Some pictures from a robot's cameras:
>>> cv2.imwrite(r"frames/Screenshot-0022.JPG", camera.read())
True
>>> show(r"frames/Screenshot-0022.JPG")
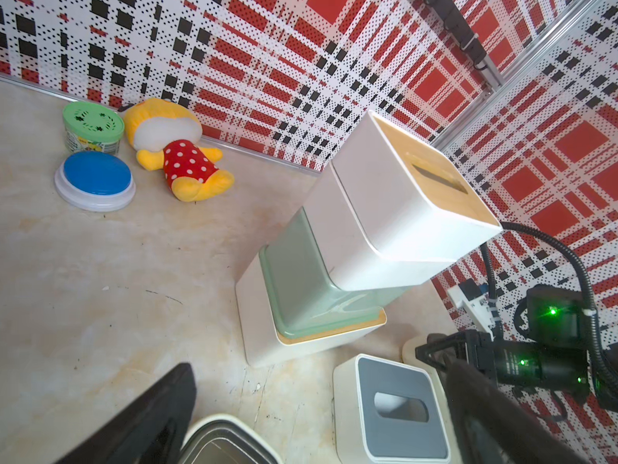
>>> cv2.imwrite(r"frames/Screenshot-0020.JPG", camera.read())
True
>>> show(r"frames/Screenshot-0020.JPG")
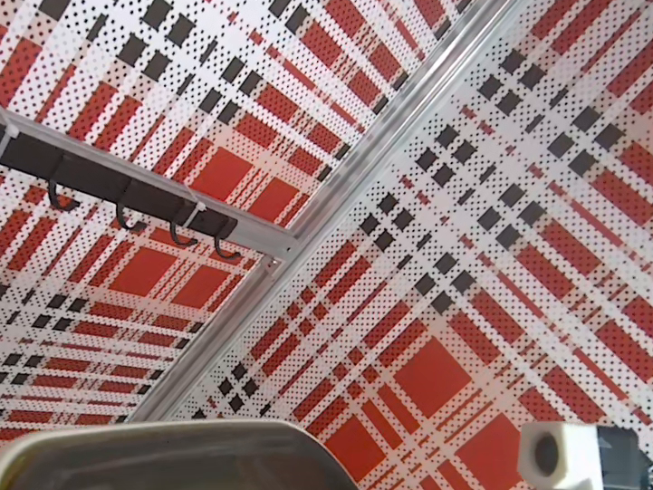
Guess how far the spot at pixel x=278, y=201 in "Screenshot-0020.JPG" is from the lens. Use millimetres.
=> 804 mm.
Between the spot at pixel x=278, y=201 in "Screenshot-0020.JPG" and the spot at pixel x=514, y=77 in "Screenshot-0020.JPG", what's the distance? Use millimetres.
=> 302 mm.
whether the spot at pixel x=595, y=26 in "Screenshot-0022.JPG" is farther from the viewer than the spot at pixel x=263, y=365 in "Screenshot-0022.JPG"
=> Yes.
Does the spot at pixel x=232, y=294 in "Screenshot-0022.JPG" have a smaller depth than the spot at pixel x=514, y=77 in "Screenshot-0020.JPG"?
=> Yes.
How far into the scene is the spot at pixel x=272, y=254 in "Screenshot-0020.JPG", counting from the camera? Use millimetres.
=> 827 mm.
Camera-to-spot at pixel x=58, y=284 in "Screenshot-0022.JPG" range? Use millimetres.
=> 306 mm.
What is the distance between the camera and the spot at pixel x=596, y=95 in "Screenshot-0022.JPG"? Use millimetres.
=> 579 mm.
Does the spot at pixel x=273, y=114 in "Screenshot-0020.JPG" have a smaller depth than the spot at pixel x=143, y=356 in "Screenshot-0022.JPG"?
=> No.
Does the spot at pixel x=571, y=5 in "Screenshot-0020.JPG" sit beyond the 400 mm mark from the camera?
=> Yes.
